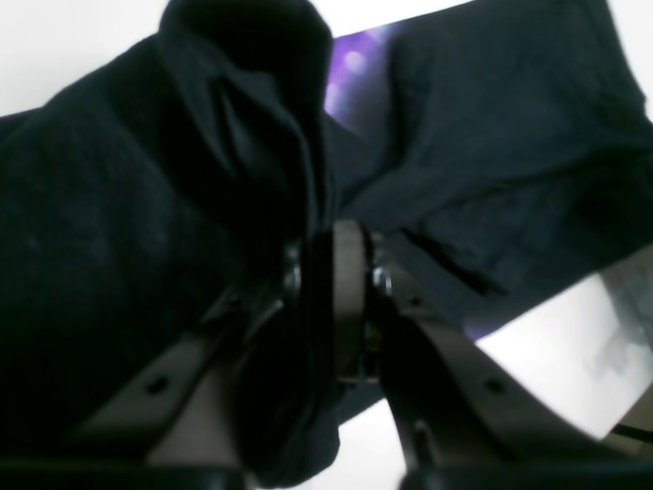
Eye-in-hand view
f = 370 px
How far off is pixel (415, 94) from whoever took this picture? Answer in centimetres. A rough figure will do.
18
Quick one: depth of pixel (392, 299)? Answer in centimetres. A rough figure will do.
8
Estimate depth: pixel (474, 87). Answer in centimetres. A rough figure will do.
20
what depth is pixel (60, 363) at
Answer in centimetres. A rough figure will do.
12
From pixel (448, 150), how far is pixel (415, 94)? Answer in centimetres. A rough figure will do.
3
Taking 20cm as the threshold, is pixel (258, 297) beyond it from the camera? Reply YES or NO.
NO
